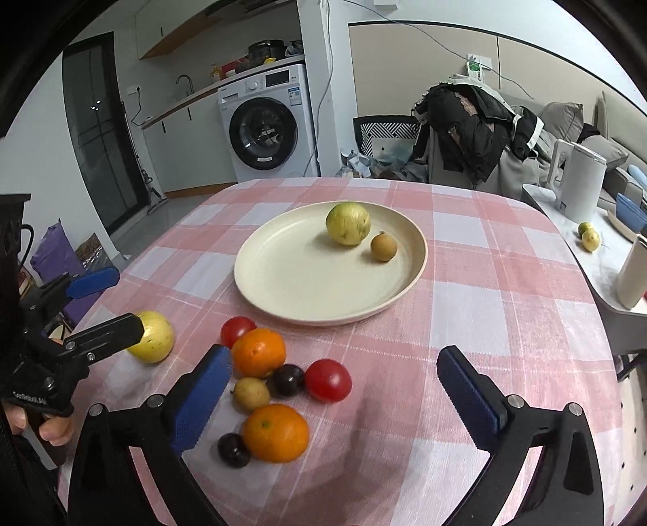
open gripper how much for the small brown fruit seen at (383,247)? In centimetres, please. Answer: 2.5 cm
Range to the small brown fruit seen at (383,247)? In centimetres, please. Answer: About 21.5 cm from the camera.
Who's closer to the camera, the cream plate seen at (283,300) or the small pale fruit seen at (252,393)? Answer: That's the small pale fruit.
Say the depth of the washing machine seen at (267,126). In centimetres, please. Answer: Depth: 121.3 cm.
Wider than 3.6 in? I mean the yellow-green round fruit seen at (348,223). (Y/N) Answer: N.
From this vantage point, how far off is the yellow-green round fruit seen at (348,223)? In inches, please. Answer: I'd estimate 9.0 in.
